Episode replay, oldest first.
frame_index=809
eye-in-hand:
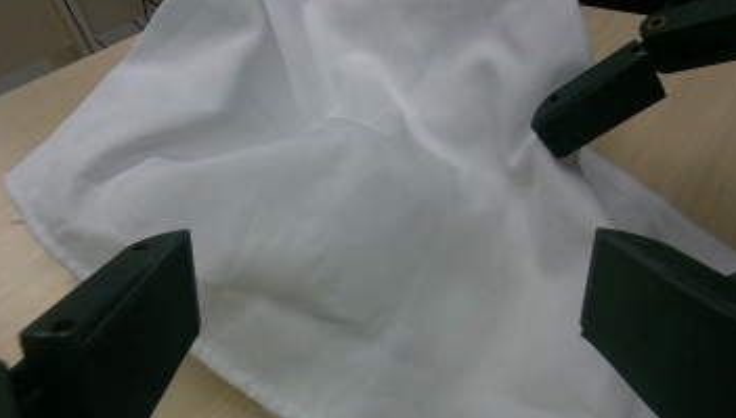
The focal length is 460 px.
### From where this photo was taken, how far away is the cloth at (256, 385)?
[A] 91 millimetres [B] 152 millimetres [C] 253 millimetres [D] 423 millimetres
[B] 152 millimetres

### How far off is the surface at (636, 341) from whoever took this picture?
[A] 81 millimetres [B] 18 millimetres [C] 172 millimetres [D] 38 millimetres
[A] 81 millimetres

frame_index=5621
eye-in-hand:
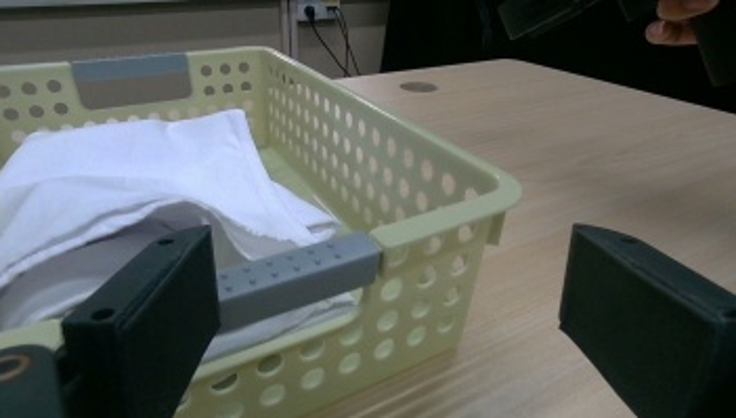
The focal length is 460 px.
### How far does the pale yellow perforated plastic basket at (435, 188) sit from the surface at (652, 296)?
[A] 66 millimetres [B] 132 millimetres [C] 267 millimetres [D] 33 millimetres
[B] 132 millimetres

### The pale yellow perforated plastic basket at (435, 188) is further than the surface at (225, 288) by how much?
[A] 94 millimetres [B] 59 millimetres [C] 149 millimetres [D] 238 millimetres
[A] 94 millimetres

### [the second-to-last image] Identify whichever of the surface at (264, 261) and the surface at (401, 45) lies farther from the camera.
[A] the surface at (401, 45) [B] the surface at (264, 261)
[A] the surface at (401, 45)

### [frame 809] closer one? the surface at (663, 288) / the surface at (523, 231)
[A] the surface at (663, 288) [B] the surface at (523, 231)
[A] the surface at (663, 288)

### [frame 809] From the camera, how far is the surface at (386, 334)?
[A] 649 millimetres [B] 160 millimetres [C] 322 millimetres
[B] 160 millimetres

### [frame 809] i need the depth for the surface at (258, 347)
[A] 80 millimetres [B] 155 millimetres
[B] 155 millimetres

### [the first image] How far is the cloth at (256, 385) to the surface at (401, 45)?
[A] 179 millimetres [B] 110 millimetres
[A] 179 millimetres

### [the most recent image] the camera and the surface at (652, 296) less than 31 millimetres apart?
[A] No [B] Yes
[A] No

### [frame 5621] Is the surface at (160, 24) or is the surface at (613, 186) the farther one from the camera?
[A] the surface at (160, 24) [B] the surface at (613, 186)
[A] the surface at (160, 24)

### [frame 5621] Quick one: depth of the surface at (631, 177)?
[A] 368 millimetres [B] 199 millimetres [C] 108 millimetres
[A] 368 millimetres

